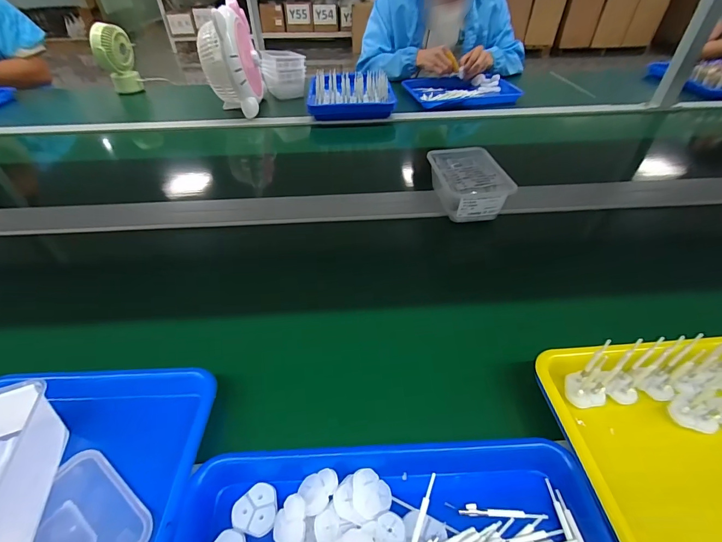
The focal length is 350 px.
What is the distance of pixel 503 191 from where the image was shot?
590mm

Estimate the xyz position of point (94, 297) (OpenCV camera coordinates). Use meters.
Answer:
(-1.111, 0.111, 1.479)

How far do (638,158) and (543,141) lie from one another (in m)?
0.313

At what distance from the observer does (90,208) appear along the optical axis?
1355 millimetres

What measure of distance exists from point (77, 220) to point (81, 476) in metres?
1.369

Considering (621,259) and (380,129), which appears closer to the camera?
(380,129)

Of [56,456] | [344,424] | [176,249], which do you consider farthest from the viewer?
[176,249]

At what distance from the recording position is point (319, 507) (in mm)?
283

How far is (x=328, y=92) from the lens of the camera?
101.7 centimetres

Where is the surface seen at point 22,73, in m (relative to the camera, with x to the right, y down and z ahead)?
(-1.262, -0.735, 1.320)

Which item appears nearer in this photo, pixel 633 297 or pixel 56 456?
pixel 56 456

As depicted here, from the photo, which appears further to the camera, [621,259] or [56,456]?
[621,259]

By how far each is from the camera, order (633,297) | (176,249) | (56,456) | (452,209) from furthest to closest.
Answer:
1. (176,249)
2. (633,297)
3. (452,209)
4. (56,456)

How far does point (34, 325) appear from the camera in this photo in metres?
1.348

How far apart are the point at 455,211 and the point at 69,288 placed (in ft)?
5.138

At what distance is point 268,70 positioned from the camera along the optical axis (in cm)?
113.9

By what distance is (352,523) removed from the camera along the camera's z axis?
284 millimetres

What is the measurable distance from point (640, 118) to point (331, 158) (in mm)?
990

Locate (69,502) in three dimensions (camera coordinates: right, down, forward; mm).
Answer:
(-249, 198, 303)

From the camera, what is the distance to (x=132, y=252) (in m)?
1.540

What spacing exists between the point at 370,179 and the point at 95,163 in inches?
59.10

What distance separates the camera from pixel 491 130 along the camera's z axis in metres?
1.440

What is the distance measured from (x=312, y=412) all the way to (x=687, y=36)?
1.379 metres
